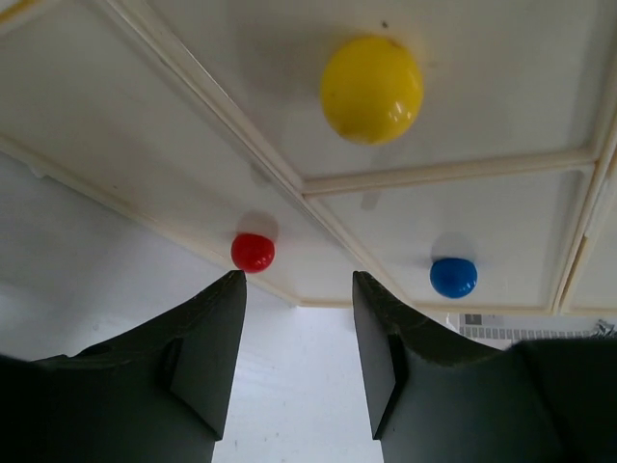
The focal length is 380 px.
Input: Compute the depth of the surface at 148,143 in camera coordinates. (Unit: inches) No need to be exact.
Output: 4
Input: How far is the surface at 213,216 to the surface at 33,61? (Unit: inches) No need to be exact.
Output: 3
Input: What depth would a depth sensor at the camera report for the surface at 325,396? (Unit: inches) No need to be exact.
Output: 12
Input: Find the distance between the surface at 69,256 and the camera. (Unit: inches) No need to be exact.
Output: 5
Input: How far back from the lens is the surface at 33,61? (Unit: inches) No need to be exact.
Output: 3
Input: Depth-wise, the surface at 152,448 or the surface at 213,216: which comes first?
Output: surface at 152,448
Input: Tell me the distance between the camera and the surface at 22,262. (Unit: inches) No need to be exact.
Output: 5
